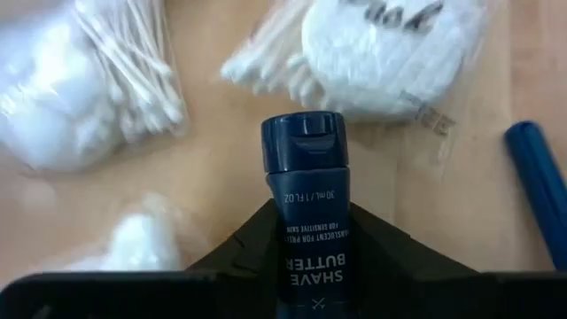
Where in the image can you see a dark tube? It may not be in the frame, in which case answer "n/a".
305,208
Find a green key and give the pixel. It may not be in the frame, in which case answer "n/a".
n/a
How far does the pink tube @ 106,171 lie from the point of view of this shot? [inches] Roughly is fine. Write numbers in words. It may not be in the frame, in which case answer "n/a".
n/a
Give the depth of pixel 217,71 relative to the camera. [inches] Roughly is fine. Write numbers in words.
five inches
